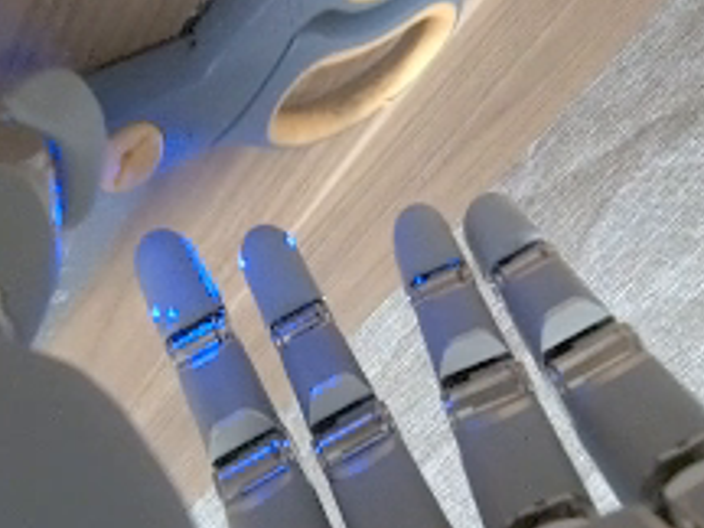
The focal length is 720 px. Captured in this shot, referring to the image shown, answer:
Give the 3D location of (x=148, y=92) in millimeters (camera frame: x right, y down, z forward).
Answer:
(-40, -30, 147)

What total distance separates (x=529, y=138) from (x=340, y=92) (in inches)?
7.87

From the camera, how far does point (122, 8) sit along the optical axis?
144mm

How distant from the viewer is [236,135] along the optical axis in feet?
0.555

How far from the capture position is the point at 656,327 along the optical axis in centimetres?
35.7

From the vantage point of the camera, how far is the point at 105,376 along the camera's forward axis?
0.257 meters

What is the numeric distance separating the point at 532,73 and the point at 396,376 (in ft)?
0.616

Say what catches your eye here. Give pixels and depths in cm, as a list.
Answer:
- scissors [138,86]: 14.8 cm

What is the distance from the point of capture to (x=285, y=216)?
0.259 meters

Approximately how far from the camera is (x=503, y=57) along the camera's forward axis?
0.940 feet

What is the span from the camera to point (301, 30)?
166mm

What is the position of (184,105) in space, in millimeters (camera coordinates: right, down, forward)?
(-34, -29, 153)

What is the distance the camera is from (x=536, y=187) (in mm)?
396
